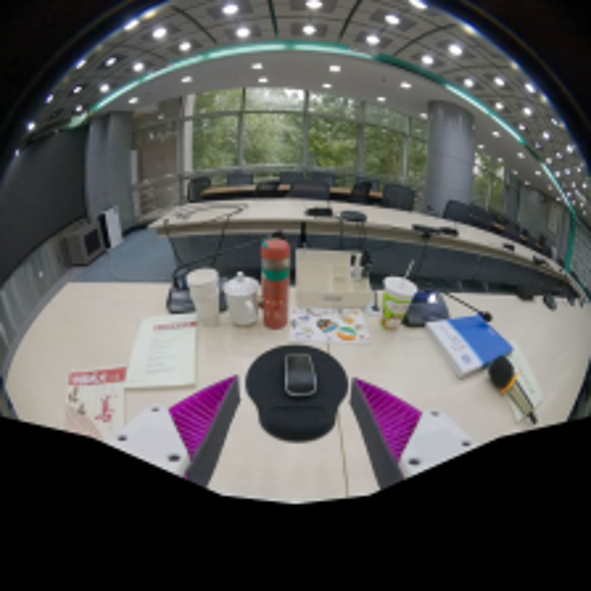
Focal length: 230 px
How far do you reckon pixel (x=365, y=106) is from pixel (x=341, y=220)? Measure in cm. Roughly is fine.

Straight-line distance, pixel (x=365, y=106) to pixel (x=341, y=220): 472 cm.

How far do you reckon pixel (x=336, y=489) is from pixel (x=312, y=98)? Measure in cm. Roughly is fine.

Straight-line distance, pixel (x=336, y=489) to pixel (x=312, y=98): 589 cm.

How far do you reckon pixel (x=254, y=473) is from pixel (x=383, y=375)? Measure in cm. Roughly is fine.

Straight-line distance, pixel (x=254, y=473) to pixel (x=383, y=375): 34 cm.

Is it more than 800 cm from the camera to pixel (x=312, y=98)? Return a boolean.

false

Where along the depth axis is pixel (x=365, y=106), counting from the camera? Measure in cm. Roughly is fine.

The image puts pixel (x=365, y=106) at a depth of 388 cm.

Could you estimate how far pixel (x=383, y=375) is from the camera? Measure in cm. Roughly is fine.

The depth at pixel (x=383, y=375) is 47 cm.

Pixel (x=426, y=391) and pixel (x=341, y=220): how much farther off is the second one? Measure in cm. Roughly is fine.

Pixel (x=341, y=220) is farther from the camera than pixel (x=426, y=391) by 118 cm.

